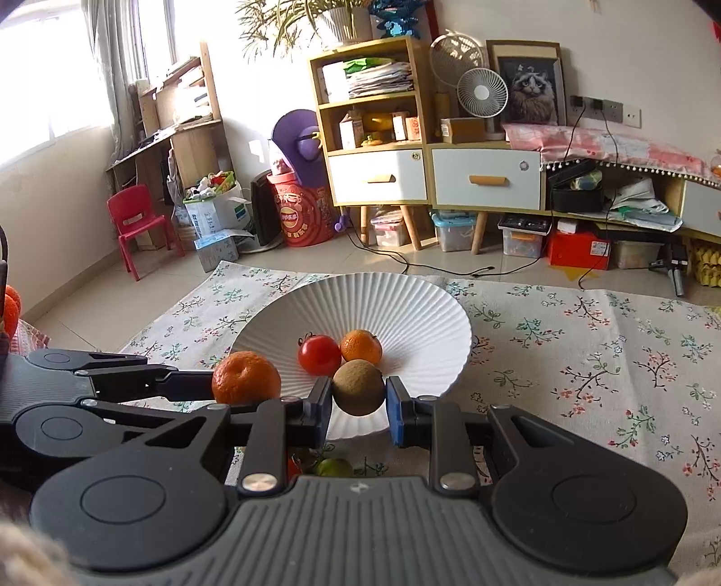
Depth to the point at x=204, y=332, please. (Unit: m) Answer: 0.398 m.
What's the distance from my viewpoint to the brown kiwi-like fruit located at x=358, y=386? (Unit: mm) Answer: 135 mm.
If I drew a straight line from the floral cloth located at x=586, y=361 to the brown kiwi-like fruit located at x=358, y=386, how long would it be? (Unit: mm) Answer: 240 mm.
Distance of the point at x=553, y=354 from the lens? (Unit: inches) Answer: 10.6 in.
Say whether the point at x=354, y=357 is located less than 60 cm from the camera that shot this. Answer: Yes.
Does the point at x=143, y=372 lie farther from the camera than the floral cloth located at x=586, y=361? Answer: No.
